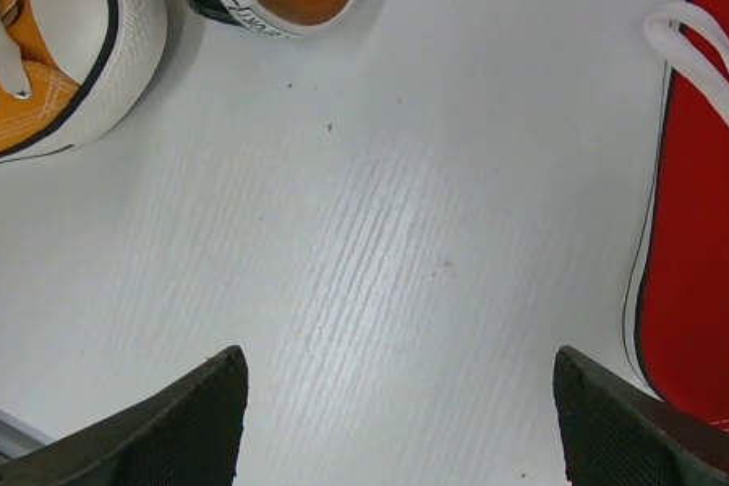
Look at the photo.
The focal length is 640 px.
Query: To get the orange shoe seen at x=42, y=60 centred in the shot as soon as possible, should the camera turn left or right? Return JSON.
Result: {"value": "left"}
Query: If I draw an arrow from the orange shoe to the gripper, does it point right or left? Return JSON.
Result: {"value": "right"}
